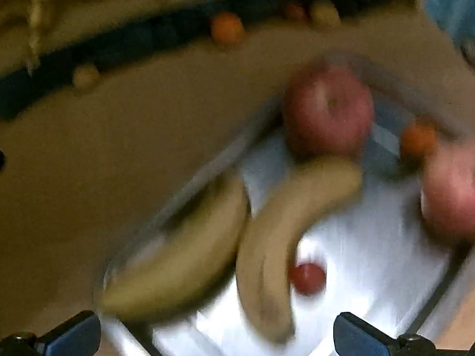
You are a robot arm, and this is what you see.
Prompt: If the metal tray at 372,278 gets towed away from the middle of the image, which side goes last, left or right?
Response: Left.

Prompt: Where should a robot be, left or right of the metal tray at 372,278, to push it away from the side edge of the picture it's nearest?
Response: Right.

